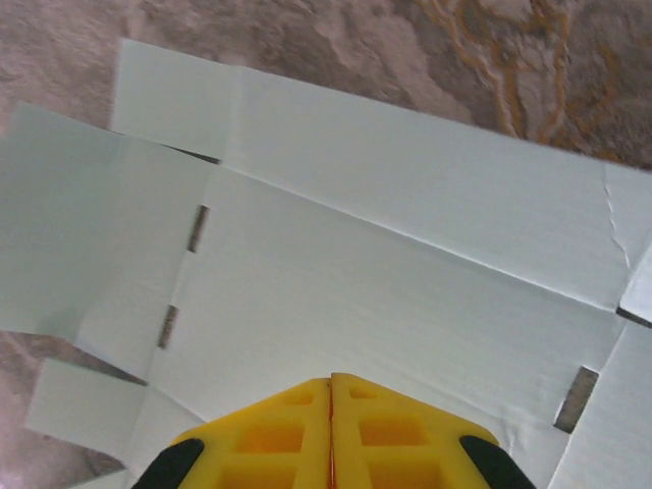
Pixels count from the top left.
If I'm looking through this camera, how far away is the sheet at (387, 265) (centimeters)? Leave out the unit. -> 13.8
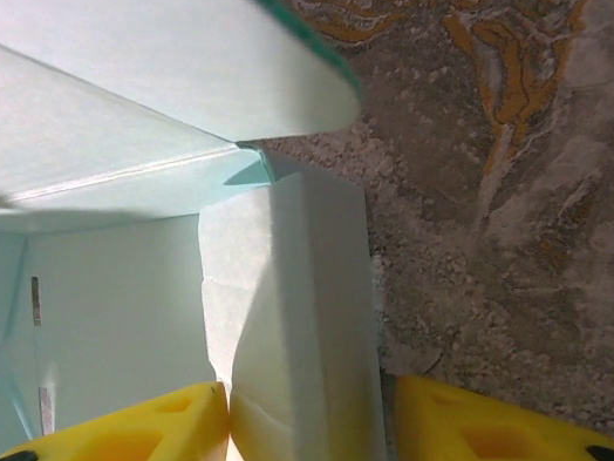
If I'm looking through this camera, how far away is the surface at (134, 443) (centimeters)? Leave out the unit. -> 7.2
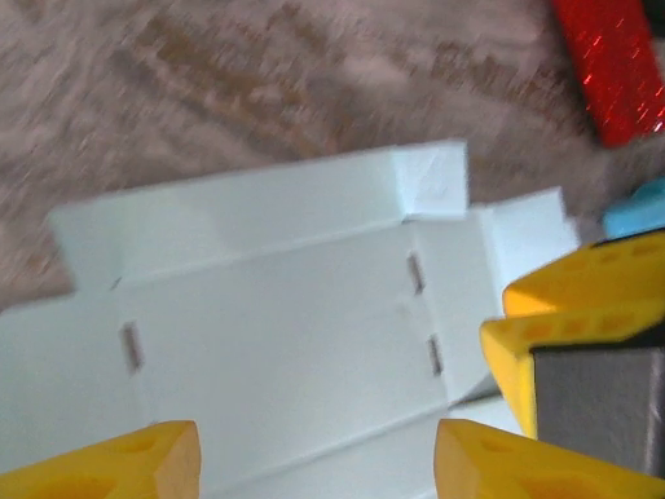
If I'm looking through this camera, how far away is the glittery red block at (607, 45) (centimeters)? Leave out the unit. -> 29.5
